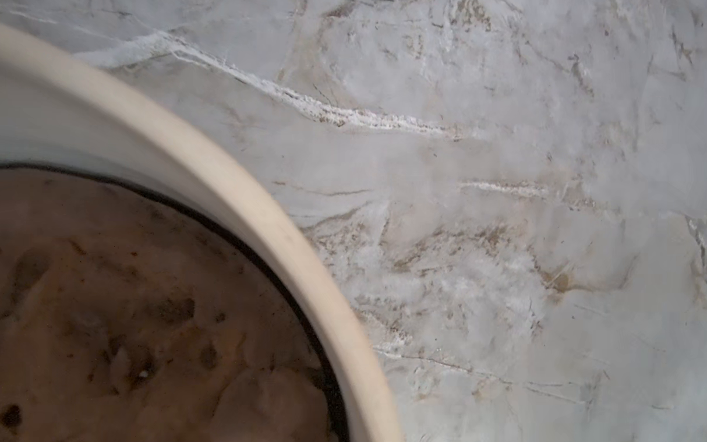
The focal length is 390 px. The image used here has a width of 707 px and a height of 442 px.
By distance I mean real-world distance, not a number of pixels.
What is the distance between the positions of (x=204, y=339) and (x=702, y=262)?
35.6 centimetres

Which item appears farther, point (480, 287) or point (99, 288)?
point (480, 287)

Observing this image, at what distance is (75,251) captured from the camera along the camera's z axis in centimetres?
12.3

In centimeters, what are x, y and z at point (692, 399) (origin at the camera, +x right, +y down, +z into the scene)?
(25.8, 12.6, 25.5)

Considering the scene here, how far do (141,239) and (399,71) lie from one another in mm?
200

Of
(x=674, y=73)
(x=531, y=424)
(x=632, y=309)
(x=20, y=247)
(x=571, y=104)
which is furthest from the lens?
(x=674, y=73)

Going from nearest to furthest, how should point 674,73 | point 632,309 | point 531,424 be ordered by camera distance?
point 531,424, point 632,309, point 674,73

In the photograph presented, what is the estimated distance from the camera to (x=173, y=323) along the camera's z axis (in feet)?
0.418

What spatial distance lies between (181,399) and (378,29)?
238mm

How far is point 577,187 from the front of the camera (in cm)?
27.4

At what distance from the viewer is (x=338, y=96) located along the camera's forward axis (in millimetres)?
264

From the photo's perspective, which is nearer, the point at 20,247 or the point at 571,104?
the point at 20,247

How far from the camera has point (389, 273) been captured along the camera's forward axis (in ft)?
0.800

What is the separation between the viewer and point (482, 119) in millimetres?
274

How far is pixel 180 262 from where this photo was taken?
0.126 m

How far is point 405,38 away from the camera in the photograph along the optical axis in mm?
278

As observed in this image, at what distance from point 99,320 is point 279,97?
16.8cm

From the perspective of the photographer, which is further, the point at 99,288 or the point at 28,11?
the point at 28,11

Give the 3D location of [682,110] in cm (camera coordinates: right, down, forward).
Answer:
(26.8, -8.4, 30.6)

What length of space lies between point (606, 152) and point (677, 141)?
0.072 meters

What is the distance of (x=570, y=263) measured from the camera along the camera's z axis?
261mm

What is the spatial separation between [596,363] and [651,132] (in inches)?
6.94

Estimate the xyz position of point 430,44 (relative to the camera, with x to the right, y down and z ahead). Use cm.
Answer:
(5.4, -10.9, 28.0)
